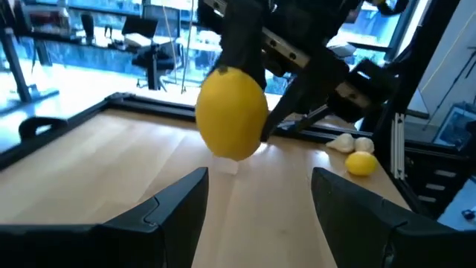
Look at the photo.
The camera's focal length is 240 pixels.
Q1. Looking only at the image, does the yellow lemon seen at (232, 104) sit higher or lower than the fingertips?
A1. The yellow lemon seen at (232, 104) is higher in the image.

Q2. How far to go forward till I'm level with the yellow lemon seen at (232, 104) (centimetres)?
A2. 5.7 centimeters along the approach axis.

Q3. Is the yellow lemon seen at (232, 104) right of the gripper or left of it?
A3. For the yellow lemon seen at (232, 104), it's left.

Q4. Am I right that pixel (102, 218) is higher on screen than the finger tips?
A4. No.

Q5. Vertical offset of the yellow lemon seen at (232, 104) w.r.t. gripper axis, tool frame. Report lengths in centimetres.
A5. You need 2.1 centimeters up.

